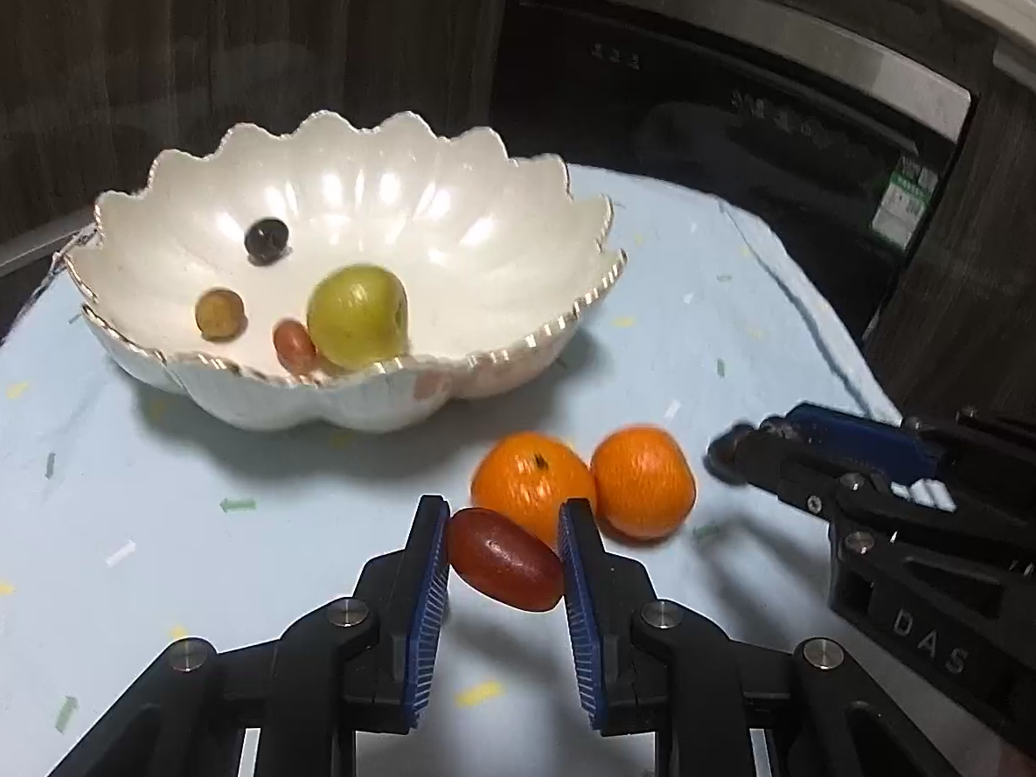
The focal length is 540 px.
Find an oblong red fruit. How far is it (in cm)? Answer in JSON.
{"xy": [506, 560], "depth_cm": 10.8}
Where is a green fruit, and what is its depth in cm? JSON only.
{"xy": [356, 315], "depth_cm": 21.8}
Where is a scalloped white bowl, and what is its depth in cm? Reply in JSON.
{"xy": [510, 203], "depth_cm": 33.3}
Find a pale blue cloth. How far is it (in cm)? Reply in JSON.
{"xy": [159, 507], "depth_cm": 18.1}
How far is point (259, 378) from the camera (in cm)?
15.4
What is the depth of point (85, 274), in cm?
18.6
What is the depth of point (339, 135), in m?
0.347
